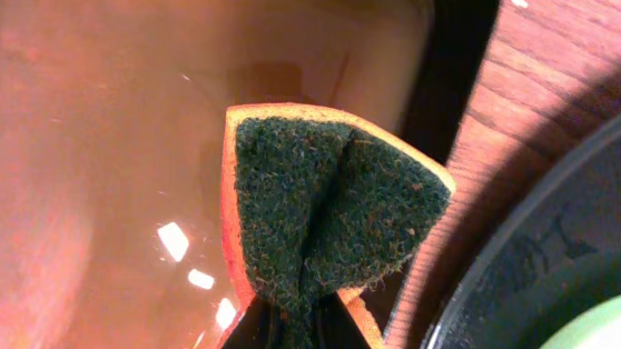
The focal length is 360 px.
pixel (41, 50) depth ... 13.1 cm
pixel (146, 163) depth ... 14.7 cm
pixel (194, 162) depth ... 15.0 cm
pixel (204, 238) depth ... 15.8 cm
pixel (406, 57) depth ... 15.0 cm
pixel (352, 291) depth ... 8.6 cm
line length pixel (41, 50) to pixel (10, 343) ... 13.1 cm
